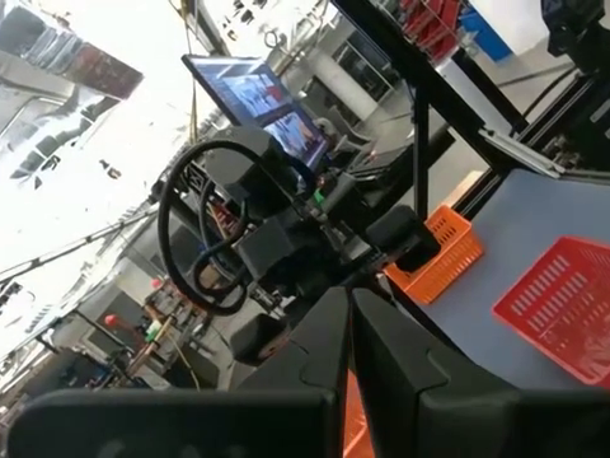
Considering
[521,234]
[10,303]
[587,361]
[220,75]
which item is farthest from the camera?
[10,303]

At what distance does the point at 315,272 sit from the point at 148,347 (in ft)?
13.098

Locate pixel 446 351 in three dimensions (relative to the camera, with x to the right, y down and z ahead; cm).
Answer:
(2.4, 2.1, 6.9)

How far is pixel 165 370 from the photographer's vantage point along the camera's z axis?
3.866 metres

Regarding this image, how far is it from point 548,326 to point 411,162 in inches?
28.62

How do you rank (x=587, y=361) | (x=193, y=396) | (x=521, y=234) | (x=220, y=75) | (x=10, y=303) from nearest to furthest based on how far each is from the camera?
(x=193, y=396)
(x=587, y=361)
(x=521, y=234)
(x=220, y=75)
(x=10, y=303)

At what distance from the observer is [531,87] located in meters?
2.824

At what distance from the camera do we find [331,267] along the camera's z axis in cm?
33.0

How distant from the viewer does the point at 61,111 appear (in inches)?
130.75

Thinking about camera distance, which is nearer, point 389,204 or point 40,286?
point 389,204

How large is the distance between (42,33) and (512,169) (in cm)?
255.2

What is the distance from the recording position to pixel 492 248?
1.964 ft

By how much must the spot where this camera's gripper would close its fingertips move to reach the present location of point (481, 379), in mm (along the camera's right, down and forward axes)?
(14, 2, -50)

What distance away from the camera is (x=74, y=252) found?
4028 mm

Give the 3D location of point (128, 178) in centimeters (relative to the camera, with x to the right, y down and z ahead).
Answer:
(-172.8, -49.3, 407.3)

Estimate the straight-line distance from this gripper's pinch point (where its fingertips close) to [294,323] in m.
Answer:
0.221

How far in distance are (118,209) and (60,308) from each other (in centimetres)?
107.5

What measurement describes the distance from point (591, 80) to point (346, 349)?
2.666 feet

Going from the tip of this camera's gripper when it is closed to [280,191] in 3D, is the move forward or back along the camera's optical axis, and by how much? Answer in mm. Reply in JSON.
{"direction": "forward", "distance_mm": 232}

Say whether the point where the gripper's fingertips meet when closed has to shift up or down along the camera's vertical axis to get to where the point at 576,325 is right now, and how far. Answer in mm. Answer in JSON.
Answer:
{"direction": "down", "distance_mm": 74}

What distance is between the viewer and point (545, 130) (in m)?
0.691

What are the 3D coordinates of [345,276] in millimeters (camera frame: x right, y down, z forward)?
(32, 38, 329)

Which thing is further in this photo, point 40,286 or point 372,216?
point 40,286

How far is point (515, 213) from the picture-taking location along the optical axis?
618mm

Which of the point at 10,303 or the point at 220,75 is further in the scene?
the point at 10,303

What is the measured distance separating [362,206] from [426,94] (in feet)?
1.541

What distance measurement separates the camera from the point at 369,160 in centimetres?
131.0
